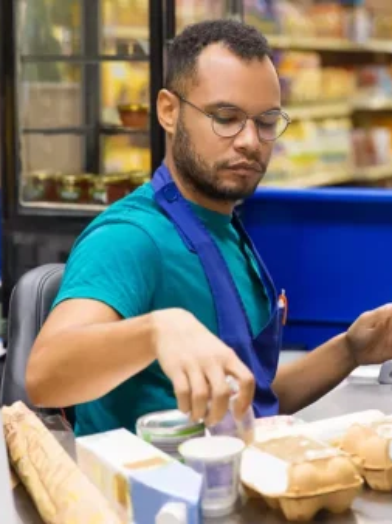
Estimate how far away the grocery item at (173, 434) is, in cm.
183.6
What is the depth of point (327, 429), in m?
1.915
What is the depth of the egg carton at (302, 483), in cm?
166.6
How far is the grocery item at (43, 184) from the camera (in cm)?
525.0
